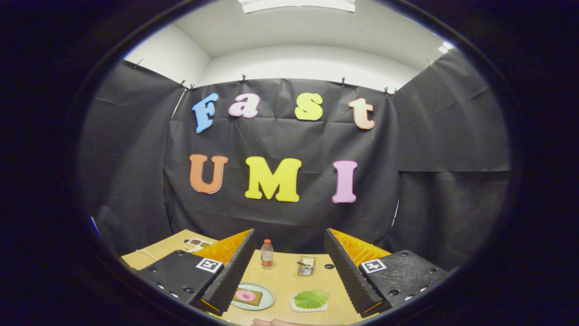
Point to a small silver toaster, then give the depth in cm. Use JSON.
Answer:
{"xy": [306, 265], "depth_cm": 52.8}

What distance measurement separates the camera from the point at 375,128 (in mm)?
888

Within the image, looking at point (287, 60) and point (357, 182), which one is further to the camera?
point (287, 60)

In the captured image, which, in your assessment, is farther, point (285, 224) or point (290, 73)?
point (290, 73)

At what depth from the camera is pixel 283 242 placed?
0.872 meters

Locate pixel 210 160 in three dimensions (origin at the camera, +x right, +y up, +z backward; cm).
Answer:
(-58.8, 3.8, -90.4)

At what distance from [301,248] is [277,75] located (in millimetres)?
1536

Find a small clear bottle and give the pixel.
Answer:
[267,254]

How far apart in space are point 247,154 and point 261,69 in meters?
0.907

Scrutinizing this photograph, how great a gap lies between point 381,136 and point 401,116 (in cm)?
26.5

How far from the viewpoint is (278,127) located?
0.932m

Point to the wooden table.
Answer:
(282, 280)

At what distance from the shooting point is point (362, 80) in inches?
37.17

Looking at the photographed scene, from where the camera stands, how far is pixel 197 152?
899 mm

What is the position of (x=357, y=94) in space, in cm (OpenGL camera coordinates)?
(50.1, 63.9, -93.5)

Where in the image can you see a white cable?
(147, 254)

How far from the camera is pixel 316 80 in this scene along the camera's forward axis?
0.961 metres

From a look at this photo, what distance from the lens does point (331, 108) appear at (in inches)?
37.16

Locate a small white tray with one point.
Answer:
[298, 309]

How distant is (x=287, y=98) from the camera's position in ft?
3.112

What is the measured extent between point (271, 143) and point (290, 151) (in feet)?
0.437

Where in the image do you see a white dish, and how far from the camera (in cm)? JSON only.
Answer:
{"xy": [197, 245], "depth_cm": 59.0}
